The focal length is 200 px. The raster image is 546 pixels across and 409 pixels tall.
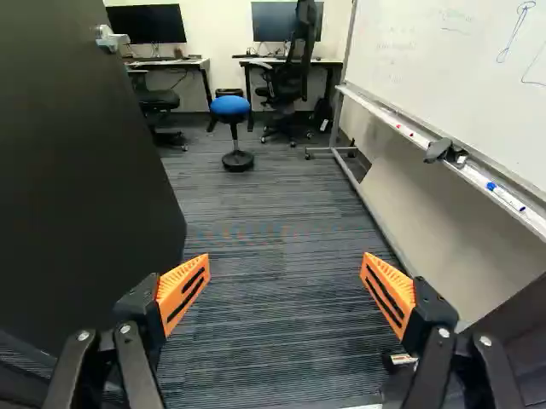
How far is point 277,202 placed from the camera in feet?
5.302

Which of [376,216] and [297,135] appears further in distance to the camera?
[297,135]

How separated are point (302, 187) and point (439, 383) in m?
1.732

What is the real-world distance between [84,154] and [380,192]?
1538mm

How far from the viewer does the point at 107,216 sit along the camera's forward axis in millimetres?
586

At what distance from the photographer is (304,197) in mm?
1669

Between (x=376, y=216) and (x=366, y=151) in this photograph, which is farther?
(x=366, y=151)

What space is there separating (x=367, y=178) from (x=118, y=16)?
320.1 cm

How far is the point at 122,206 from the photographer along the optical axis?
0.661 meters

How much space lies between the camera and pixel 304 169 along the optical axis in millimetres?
2018

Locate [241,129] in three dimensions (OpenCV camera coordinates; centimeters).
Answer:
(-54.6, -116.5, 279.8)

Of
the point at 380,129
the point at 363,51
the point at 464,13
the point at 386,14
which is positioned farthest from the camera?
the point at 380,129

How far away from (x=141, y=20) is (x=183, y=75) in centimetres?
65.9

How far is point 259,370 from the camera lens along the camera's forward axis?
81.4 centimetres

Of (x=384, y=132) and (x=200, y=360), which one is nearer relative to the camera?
(x=200, y=360)

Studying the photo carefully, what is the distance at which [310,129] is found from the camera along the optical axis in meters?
2.858

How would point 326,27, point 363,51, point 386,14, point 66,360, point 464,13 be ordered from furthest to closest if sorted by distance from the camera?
point 326,27, point 363,51, point 386,14, point 464,13, point 66,360

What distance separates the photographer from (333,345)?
883 millimetres

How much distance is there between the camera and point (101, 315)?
0.523m

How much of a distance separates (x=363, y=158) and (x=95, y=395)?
2263mm

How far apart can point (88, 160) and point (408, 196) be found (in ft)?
4.663

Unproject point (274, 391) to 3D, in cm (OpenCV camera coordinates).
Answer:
(-2.4, 67.8, 76.4)

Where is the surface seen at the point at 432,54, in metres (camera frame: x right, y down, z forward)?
(0.618, -0.654, 0.806)
